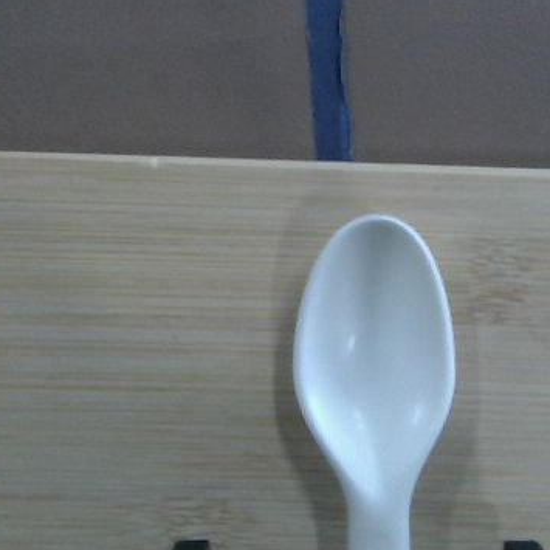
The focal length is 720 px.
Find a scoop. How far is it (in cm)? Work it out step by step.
Position in the image: (375, 375)
Edge pixels: (295, 385), (454, 385)
Size in pixels = 454 - 295 = 159 px
Real size ≈ 3.3 cm
Depth = focal length * real size / size in pixels = 720 * 3.3 / 159 = 14.9 cm
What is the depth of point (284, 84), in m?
0.176
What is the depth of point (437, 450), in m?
0.154
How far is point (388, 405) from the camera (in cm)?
14.7
